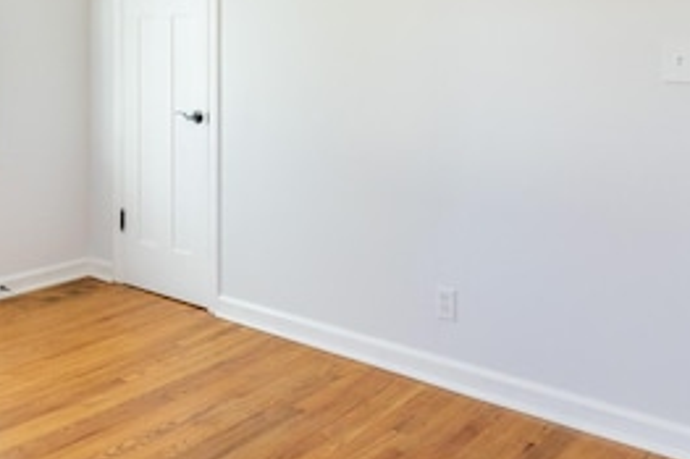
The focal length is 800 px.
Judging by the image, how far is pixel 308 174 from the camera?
353 cm

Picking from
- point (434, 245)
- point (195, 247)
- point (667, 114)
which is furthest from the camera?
point (195, 247)

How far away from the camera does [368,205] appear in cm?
337

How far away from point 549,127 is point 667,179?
0.40 meters

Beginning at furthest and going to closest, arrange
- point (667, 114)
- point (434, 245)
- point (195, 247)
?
point (195, 247) → point (434, 245) → point (667, 114)

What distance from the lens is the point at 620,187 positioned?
2803 millimetres

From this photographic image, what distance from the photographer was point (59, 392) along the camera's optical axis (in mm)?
2981

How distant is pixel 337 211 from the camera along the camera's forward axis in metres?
3.47

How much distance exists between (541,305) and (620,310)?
0.86 ft

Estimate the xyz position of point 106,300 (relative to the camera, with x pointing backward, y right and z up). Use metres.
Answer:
(-4.07, -1.24, -0.36)

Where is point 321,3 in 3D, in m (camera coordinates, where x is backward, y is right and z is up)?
(-3.34, -0.11, 0.97)

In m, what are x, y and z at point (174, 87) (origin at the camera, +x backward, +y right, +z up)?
(-3.94, -0.87, 0.72)

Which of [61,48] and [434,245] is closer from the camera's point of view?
[434,245]

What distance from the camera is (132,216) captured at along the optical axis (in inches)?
167

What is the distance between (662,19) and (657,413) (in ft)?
4.11

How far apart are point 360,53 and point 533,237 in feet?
3.23

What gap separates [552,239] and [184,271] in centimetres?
189

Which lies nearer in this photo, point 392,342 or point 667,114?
point 667,114

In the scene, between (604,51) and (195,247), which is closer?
(604,51)

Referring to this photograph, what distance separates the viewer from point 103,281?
436 centimetres

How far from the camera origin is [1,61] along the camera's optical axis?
381 cm

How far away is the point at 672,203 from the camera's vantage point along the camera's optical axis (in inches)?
107

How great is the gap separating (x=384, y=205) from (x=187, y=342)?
107 centimetres
